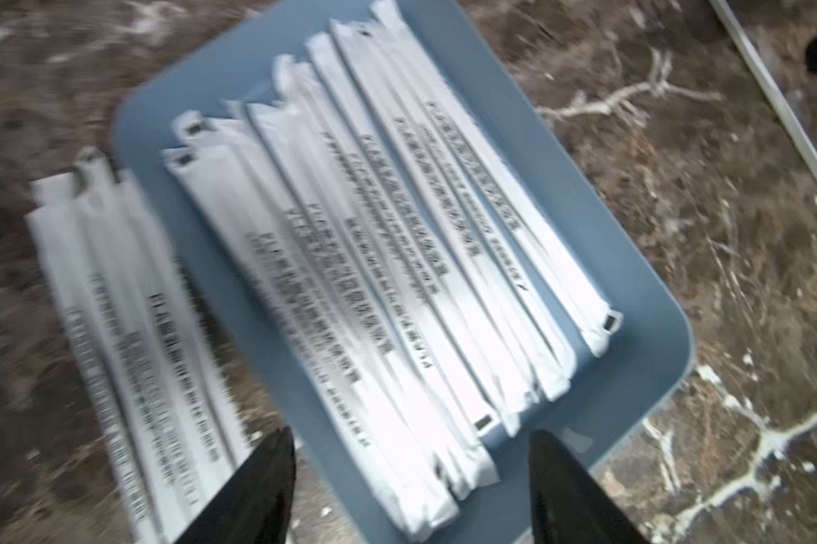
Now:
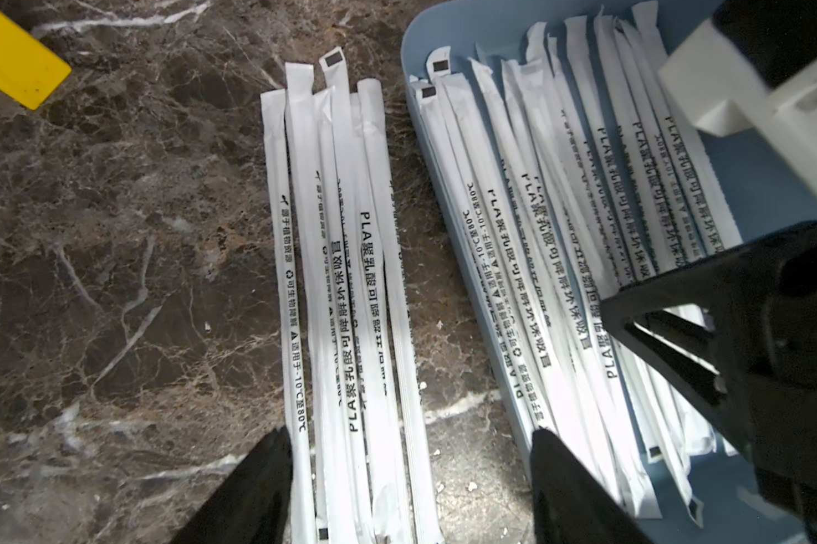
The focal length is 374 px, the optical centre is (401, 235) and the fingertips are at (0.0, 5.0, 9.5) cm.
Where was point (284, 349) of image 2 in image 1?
[108, 450]
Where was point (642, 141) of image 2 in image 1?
[408, 134]
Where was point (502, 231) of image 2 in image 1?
[285, 269]
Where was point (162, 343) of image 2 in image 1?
out of view
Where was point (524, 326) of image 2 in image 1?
[326, 351]
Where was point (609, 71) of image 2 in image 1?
[364, 77]
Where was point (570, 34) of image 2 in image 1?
[316, 54]
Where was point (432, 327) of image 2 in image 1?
[253, 377]
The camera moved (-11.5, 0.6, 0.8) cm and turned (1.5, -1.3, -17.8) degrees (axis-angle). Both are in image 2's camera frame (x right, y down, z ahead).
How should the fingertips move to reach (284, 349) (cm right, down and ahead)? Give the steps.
Match in image 1: (108, 450)
Lens distortion: small
With the camera's turn undone = (108, 450) rotated by (-1.5, 1.3, 17.8) degrees = (66, 360)
Parallax in x = 66 - 284 = -218 px
Pixels from centre = 66 - 401 = -335 px
Depth = (focal length * move right - pixels from centre * move ahead) / parallax = (374 * (-11.5) - (-335) * 0.8) / (-218) = (-4301 - (-268)) / (-218) = -4033 / (-218) = 18.5 cm
Right of the camera ≈ -5.8 cm
Down from the camera ≈ 5.3 cm
From the fingertips = (right, down, depth) - fingertips = (-5.8, 5.3, 18.5) - (0.0, 5.0, 9.5) = (-5.8, 0.3, 9.0) cm
If I closed now, would that point be between the fingertips? no
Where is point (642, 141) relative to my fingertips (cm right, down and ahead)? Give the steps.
Match in image 1: (408, 134)
Lens distortion: small
With the camera's turn undone = (408, 134) rotated by (-1.5, 1.3, 17.8) degrees = (445, 152)
Parallax in x = 445 - 642 = -197 px
Pixels from centre = 445 - 401 = 44 px
Depth = (focal length * move right - pixels from centre * move ahead) / parallax = (374 * (-11.5) - 44 * 0.8) / (-197) = (-4301 - 35.2) / (-197) = -4336.2 / (-197) = 22.0 cm
Right of the camera ≈ 14.2 cm
Down from the camera ≈ -5.2 cm
From the fingertips = (right, down, depth) - fingertips = (14.2, -5.2, 22.0) - (0.0, 5.0, 9.5) = (14.2, -10.2, 12.5) cm
If I closed now, would that point be between the fingertips? no
